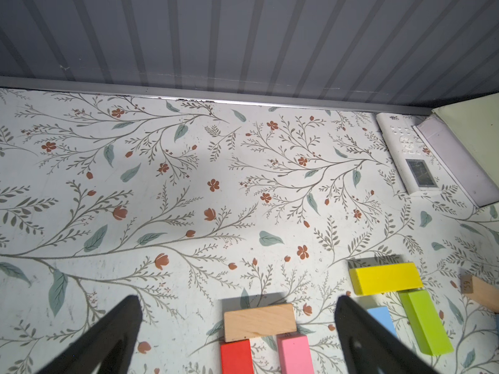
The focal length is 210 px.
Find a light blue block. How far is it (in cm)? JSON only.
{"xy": [383, 314], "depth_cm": 24.0}
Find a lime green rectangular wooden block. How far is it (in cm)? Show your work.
Location: (433, 340)
Edge pixels: (411, 327), (439, 317)
Apparent size = √((439 - 411)² + (327 - 317)²) = 30 px
Physical size ≈ 3.5 cm
Distance = focal length × physical size / apparent size = 210 × 3.5 / 30 = 24.5 cm
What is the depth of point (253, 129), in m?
0.34
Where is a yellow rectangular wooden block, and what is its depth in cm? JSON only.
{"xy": [398, 277], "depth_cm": 26.4}
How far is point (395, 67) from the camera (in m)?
0.39
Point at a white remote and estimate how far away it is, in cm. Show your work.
Location: (406, 146)
Edge pixels: (392, 113), (428, 195)
Apparent size = √((428 - 392)² + (195 - 113)²) = 90 px
Physical size ≈ 15.4 cm
Distance = focal length × physical size / apparent size = 210 × 15.4 / 90 = 35.9 cm
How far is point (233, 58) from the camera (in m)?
0.35
